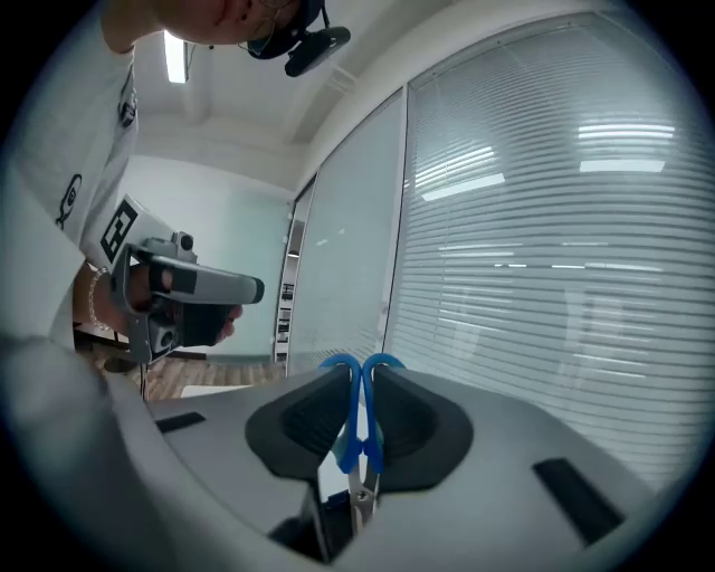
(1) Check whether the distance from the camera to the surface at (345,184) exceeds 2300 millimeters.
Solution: No.
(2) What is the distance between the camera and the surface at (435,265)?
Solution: Roughly 447 millimeters.
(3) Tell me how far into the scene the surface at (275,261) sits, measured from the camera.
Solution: Roughly 2121 millimeters.
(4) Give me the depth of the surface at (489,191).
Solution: Roughly 331 millimeters.
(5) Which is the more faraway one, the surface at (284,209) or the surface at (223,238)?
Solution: The surface at (284,209).
